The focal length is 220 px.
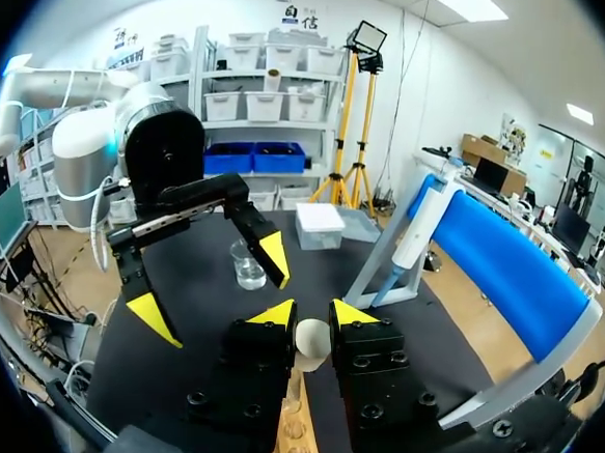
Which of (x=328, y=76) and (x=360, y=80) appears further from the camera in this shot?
(x=360, y=80)

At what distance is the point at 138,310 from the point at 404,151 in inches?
112.39

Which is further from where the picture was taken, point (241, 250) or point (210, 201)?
point (241, 250)

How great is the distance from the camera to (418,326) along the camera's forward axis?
0.34 meters

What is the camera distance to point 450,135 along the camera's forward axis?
2344 mm

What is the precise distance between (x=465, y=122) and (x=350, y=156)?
6.432 feet

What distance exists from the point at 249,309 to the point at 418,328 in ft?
1.04

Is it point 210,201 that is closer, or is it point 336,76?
point 210,201

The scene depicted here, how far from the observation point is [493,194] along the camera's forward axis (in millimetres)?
1266

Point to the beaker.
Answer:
[248,265]

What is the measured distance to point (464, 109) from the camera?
2148 millimetres

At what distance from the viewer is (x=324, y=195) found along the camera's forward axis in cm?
223.9

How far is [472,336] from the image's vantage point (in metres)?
1.02

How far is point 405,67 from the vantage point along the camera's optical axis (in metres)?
1.83

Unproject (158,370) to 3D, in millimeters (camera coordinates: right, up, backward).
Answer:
(-232, -227, -232)

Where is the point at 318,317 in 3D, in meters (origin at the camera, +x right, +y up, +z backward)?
(0.026, -0.163, -0.367)

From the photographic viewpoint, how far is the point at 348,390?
6.1 cm

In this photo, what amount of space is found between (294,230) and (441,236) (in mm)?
431
